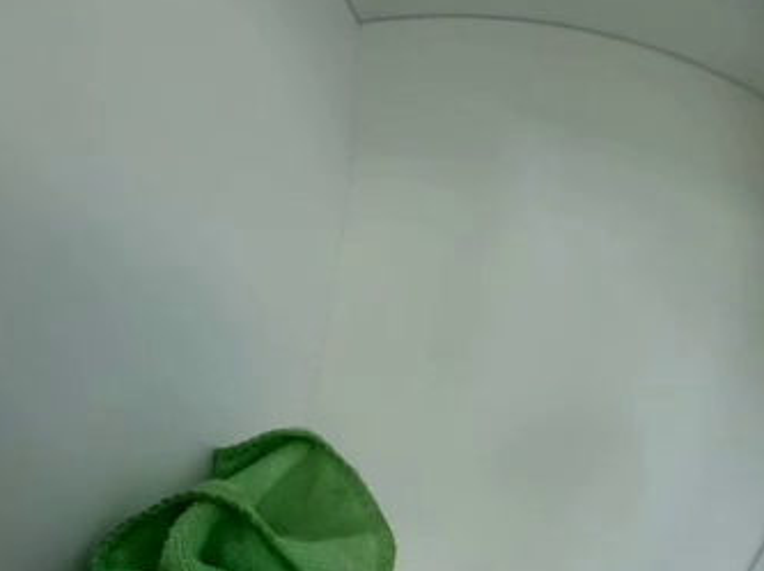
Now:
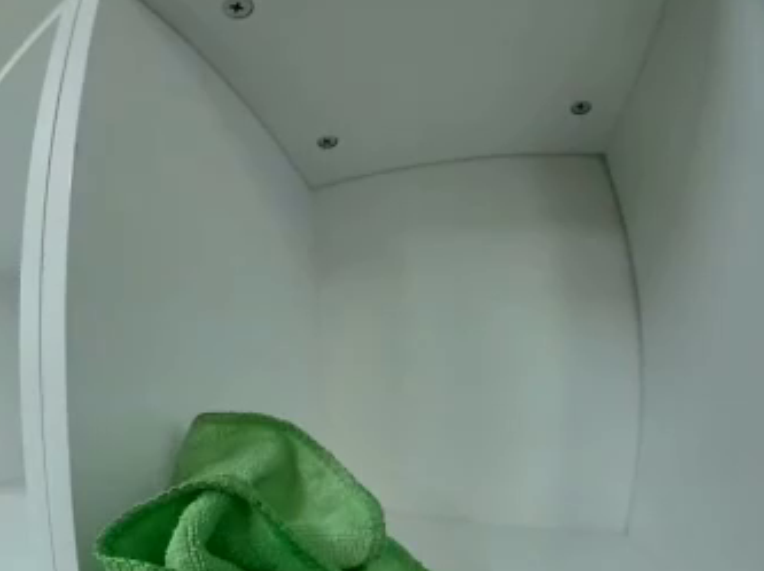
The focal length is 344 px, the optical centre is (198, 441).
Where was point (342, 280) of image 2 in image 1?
[390, 173]
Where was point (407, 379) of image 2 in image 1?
[462, 374]
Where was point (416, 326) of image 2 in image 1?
[504, 286]
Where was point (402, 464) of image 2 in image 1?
[413, 502]
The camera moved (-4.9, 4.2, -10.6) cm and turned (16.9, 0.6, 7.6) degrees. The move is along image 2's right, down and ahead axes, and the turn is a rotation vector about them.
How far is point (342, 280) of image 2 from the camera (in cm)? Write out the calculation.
In image 1: (390, 173)
Lens distortion: too large to triangulate
Estimated depth ≈ 26.0 cm
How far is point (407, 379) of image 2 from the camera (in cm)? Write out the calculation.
In image 1: (462, 374)
Lens distortion: too large to triangulate
Estimated depth ≈ 24.1 cm
